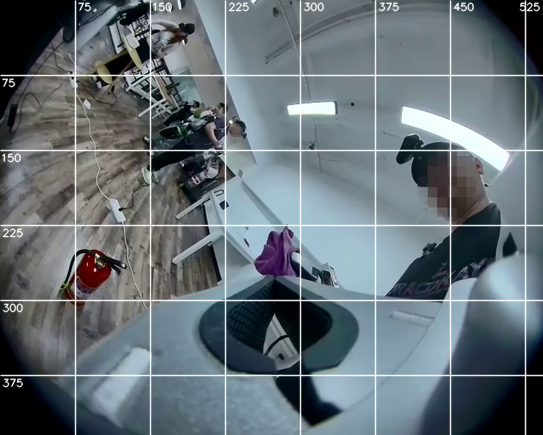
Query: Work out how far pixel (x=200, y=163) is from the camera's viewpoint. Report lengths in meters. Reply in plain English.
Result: Looks like 3.40 meters.
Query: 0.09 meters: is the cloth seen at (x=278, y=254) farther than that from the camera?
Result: Yes
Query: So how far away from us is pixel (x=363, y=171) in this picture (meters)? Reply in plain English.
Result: Maybe 1.99 meters.
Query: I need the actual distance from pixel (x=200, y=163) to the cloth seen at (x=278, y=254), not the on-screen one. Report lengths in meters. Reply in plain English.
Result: It comes to 4.16 meters.
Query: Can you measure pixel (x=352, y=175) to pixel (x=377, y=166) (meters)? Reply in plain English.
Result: 0.54 meters
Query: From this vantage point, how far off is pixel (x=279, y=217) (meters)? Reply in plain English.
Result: I'd say 2.31 meters.
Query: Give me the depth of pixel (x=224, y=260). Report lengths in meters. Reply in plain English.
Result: The camera is 2.21 meters from pixel (x=224, y=260).
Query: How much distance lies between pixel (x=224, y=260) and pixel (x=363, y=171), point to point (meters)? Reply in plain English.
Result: Somewhere around 2.98 meters.
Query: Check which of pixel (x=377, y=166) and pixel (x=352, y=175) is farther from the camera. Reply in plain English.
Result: My answer is pixel (x=352, y=175).
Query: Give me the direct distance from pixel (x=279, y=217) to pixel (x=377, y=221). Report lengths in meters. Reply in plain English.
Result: Just about 1.60 meters.
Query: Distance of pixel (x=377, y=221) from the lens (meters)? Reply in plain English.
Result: Somewhere near 1.67 meters.
